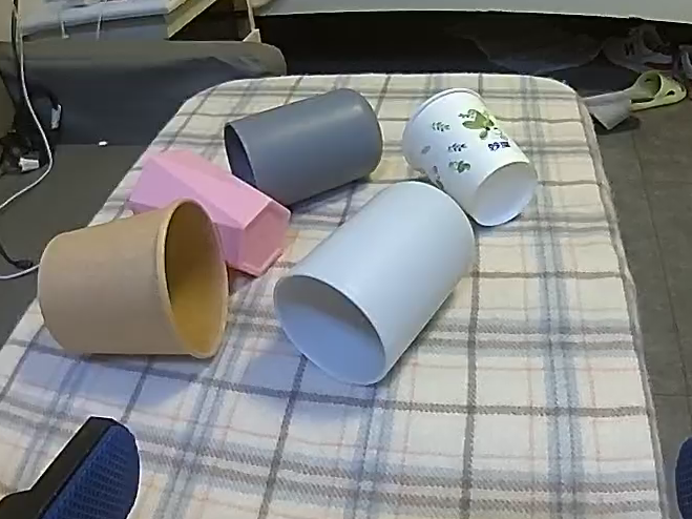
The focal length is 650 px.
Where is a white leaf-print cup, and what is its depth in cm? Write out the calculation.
Location: (469, 157)
Edges: (419, 106), (523, 210)
Size in the image = sqrt((523 - 419)^2 + (210 - 106)^2) = 147 px
Real size ≈ 10.1 cm
Distance = focal length * real size / size in the image = 650 * 10.1 / 147 = 44.7 cm
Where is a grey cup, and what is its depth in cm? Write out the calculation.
Location: (303, 160)
Edges: (289, 102), (321, 197)
Size in the image = sqrt((321 - 289)^2 + (197 - 102)^2) = 100 px
Real size ≈ 7.1 cm
Distance = focal length * real size / size in the image = 650 * 7.1 / 100 = 46.1 cm
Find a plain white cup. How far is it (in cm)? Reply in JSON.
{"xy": [377, 277], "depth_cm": 30.8}
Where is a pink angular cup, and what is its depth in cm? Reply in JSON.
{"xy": [212, 207], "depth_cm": 38.6}
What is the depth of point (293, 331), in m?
0.341
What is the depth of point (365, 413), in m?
0.320
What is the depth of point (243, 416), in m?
0.321
